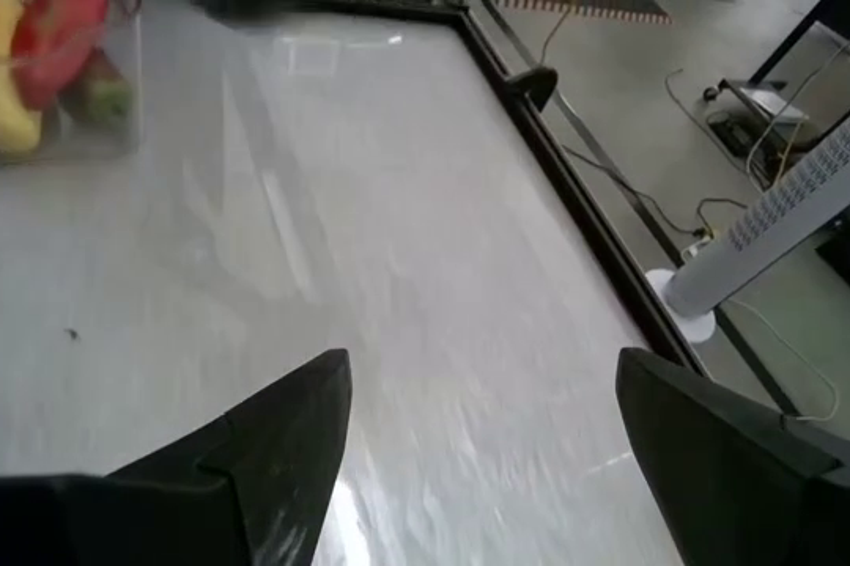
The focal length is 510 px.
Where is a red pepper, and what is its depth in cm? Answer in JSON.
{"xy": [59, 32], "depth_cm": 31.7}
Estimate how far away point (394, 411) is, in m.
0.332
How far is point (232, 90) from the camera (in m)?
0.465
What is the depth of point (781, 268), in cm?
221.8
